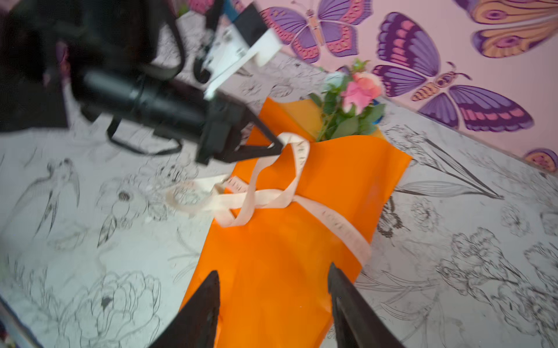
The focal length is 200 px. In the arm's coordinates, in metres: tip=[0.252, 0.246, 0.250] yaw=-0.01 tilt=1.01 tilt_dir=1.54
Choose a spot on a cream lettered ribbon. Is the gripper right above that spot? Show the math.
Cream lettered ribbon: pixel (341, 229)
Going straight down, the gripper lands at: (267, 289)
Gap right in the image ≈ 0.098 m
Gap up in the image ≈ 0.065 m
Image right, in the arm's axes = (cos(yaw), sin(yaw)) = (cos(-0.01), sin(-0.01)) = (1.000, -0.010)
Image up, in the arm's axes = (-sin(yaw), cos(yaw)) = (0.010, 1.000)
Move = gap right × image right + gap up × image up = 0.098 × (1.000, -0.010) + 0.065 × (0.010, 1.000) = (0.099, 0.064) m
New position = tip + move = (0.252, 0.246) + (0.099, 0.064) = (0.351, 0.310) m
Distance to move = √(0.099² + 0.064²) = 0.118 m
Lined up (within 0.02 m)? 0.118 ≥ 0.02, so no
